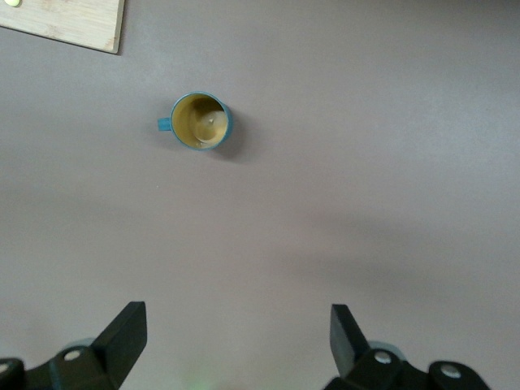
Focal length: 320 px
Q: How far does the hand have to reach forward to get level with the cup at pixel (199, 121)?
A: ~387 millimeters
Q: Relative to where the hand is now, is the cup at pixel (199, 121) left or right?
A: left
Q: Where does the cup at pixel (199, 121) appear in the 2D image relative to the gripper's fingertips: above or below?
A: above
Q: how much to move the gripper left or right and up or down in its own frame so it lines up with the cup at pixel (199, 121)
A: 91 millimeters left; 142 millimeters up
